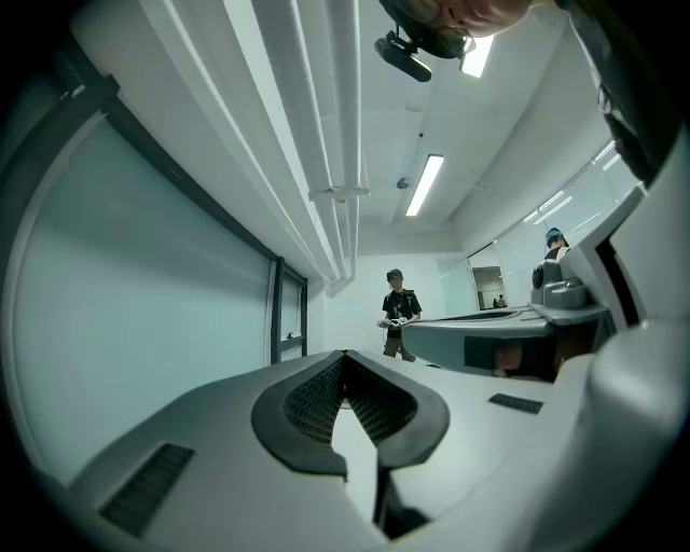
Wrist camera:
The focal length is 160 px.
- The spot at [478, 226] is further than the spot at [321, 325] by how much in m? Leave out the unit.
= 0.58
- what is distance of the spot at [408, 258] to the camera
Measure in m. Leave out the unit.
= 3.57
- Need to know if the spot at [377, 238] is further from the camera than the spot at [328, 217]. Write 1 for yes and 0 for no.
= 1
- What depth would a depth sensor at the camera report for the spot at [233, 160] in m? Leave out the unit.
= 0.52
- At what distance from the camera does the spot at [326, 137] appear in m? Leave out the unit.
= 1.62
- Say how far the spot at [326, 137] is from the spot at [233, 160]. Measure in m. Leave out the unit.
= 1.64
